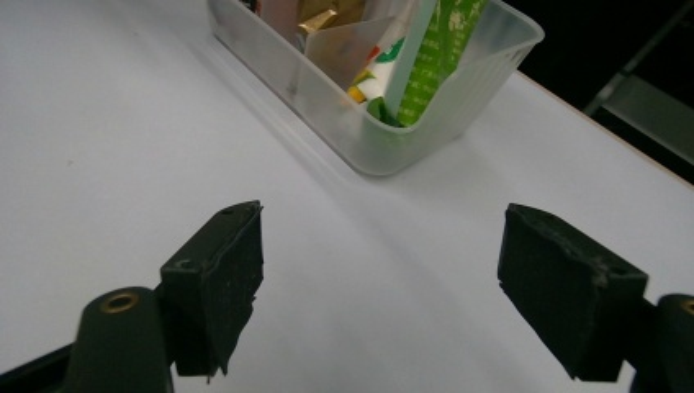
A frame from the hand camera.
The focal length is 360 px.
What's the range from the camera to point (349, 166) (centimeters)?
About 24.5 centimeters.
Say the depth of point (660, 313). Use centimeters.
About 6.3 centimeters.
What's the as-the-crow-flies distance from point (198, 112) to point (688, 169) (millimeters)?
About 1969 millimeters.
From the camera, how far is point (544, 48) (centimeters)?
About 132.1 centimeters.
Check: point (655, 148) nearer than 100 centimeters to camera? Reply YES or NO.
NO.
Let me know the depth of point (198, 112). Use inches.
About 9.6 inches.
